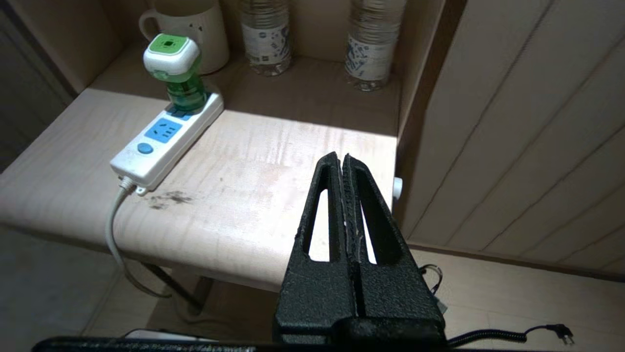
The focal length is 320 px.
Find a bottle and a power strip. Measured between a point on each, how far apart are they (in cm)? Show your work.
Bottle: at (265, 57), depth: about 46.7 cm
Power strip: at (144, 162), depth: about 36.2 cm
Difference across the image: about 20.2 cm
Depth difference = 46.7 - 36.2 = 10.5 cm
Straight-line distance = sqrt(difference across the image^2 + depth difference^2) = sqrt(20.2^2 + 10.5^2) = 22.8 cm
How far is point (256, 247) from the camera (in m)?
0.338
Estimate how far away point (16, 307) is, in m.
0.982
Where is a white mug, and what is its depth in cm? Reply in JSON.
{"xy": [189, 18], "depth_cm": 39.7}
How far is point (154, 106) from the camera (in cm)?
45.1
